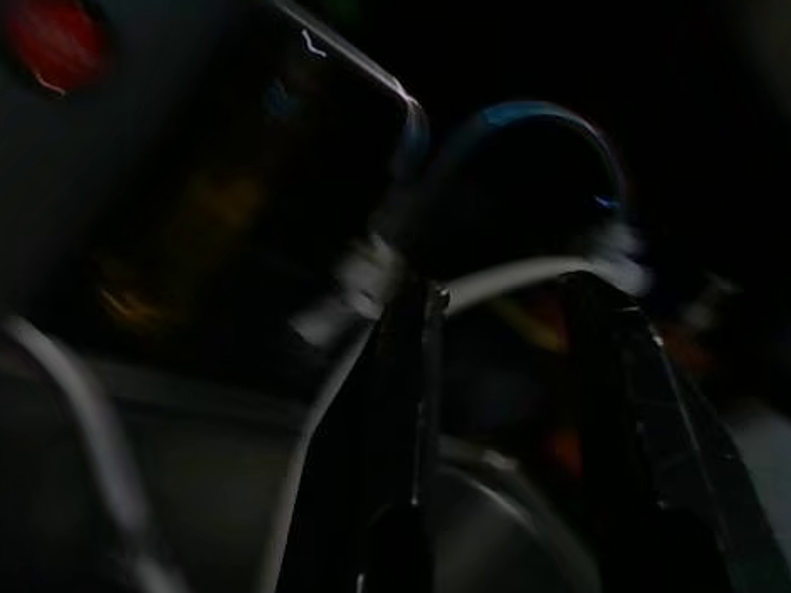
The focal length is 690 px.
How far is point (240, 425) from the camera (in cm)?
49.9
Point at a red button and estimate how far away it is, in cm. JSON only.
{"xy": [54, 41], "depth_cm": 29.3}
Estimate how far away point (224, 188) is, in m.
0.462
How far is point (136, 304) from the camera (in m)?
0.463
